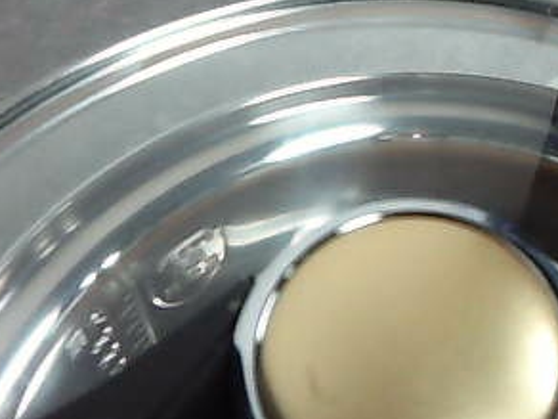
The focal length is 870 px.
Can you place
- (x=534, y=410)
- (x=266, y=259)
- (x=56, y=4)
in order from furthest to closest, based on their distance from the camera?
(x=56, y=4), (x=266, y=259), (x=534, y=410)

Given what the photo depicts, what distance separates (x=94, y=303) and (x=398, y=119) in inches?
2.77

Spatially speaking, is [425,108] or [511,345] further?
[425,108]

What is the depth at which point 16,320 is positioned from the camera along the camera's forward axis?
0.171 m

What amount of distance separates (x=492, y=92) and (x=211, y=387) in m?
0.102

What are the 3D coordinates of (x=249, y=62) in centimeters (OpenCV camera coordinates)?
(-0.7, -3.2, 19.1)

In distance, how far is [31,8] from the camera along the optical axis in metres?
0.516

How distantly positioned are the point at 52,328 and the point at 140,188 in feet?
0.102

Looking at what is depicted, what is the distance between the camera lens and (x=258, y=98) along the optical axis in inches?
7.35

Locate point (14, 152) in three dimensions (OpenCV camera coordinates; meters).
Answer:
(-0.052, -0.012, 0.184)

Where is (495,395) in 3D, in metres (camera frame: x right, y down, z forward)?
(0.024, 0.020, 0.095)

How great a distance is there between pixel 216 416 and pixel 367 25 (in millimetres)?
110

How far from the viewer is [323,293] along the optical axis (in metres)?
0.106

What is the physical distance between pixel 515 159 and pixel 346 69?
41 millimetres

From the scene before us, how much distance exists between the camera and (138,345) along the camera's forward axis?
16.8 centimetres

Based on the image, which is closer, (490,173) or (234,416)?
(234,416)

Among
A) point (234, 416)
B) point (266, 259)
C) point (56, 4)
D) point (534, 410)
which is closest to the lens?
point (534, 410)

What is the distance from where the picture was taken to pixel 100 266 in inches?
6.96

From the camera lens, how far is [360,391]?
98 mm

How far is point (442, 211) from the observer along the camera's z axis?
109mm

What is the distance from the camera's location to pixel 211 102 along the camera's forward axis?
0.187 meters

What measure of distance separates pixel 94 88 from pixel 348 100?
0.175 feet

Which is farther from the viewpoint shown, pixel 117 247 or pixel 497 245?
pixel 117 247
